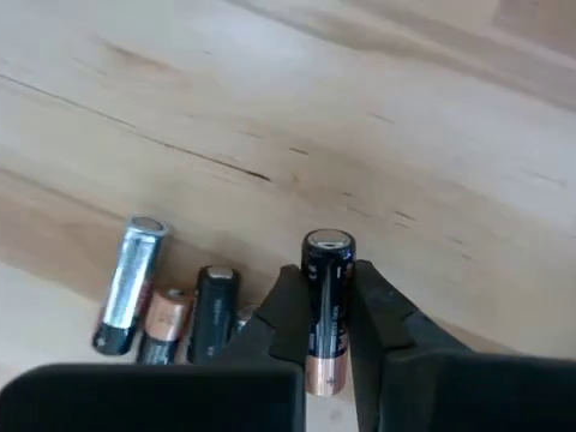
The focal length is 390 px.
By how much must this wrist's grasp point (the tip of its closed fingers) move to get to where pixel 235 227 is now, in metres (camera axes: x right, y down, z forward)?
(-0.024, -0.016, 0.021)

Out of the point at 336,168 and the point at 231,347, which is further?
the point at 336,168

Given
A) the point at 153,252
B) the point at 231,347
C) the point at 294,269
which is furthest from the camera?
the point at 153,252

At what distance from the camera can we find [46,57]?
0.122 meters

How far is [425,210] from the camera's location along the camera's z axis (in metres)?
0.125

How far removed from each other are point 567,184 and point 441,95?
47 mm

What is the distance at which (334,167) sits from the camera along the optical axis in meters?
0.124

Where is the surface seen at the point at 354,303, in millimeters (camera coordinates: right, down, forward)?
(14, 18, 82)

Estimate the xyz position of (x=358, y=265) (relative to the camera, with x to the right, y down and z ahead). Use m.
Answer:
(0.018, 0.013, 0.104)

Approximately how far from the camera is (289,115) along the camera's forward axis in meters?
0.121

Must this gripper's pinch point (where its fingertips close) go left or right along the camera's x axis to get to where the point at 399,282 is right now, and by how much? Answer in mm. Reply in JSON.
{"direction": "right", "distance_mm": 30}

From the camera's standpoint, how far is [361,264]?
0.346 ft

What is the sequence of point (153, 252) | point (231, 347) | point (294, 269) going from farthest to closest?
point (153, 252) > point (294, 269) > point (231, 347)

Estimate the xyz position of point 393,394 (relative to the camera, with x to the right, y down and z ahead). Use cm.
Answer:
(1.6, 2.8, 6.1)

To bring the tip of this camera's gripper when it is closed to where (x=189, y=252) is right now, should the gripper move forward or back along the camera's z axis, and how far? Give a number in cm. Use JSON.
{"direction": "forward", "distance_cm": 2.5}

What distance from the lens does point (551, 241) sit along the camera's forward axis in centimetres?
12.4

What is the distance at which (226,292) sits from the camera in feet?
0.406

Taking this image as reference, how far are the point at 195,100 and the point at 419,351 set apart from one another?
0.097 meters

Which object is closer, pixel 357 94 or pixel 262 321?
pixel 262 321

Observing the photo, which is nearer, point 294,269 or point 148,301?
point 294,269

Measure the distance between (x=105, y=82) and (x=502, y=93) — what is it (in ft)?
0.395

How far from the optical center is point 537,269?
0.126 meters

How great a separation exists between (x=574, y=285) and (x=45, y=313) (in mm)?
185

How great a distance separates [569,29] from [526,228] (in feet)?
0.187

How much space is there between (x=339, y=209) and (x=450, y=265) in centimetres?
4.1

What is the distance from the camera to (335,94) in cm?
11.9

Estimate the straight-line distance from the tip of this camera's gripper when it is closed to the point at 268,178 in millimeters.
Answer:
38
